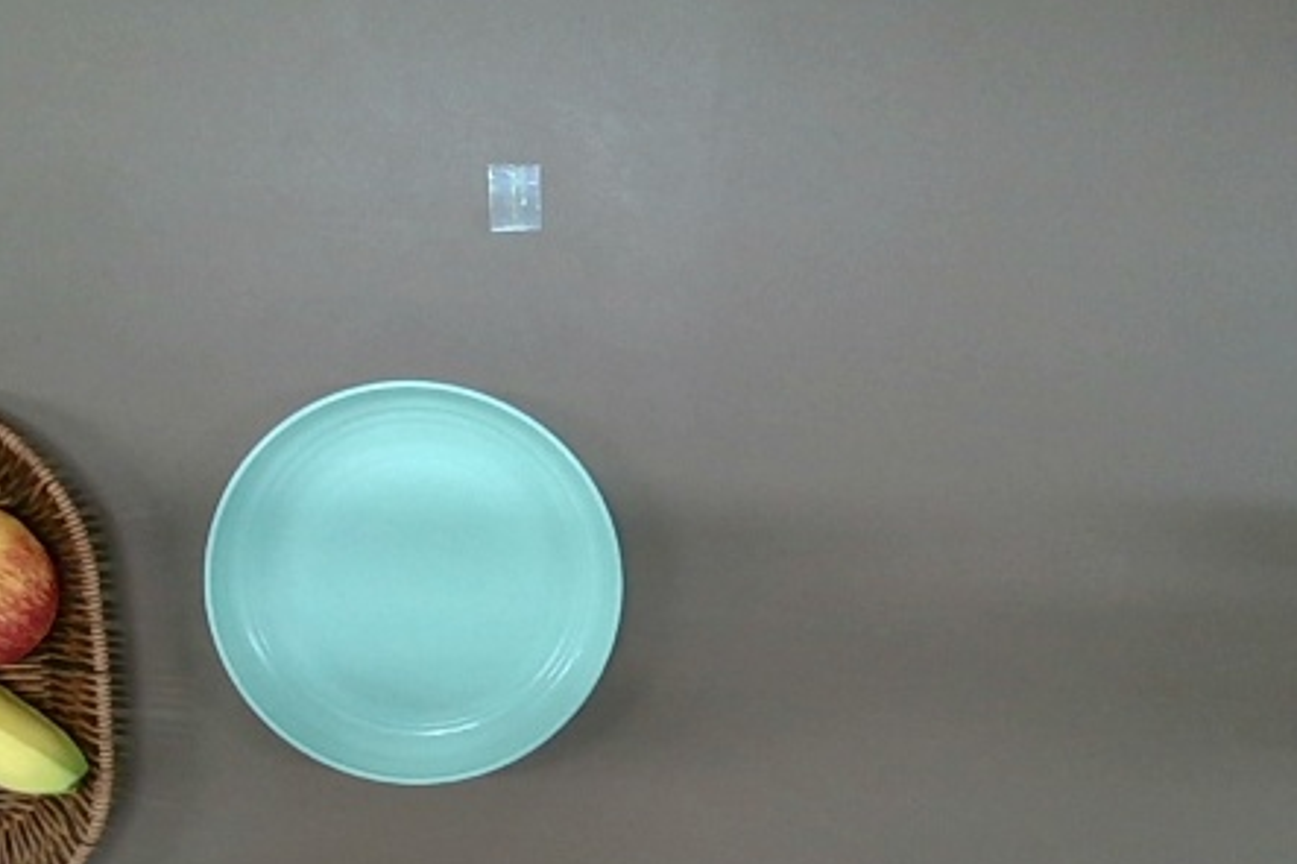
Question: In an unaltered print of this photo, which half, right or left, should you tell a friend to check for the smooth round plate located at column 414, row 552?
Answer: Left

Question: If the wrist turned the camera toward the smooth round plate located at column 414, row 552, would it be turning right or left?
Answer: Left

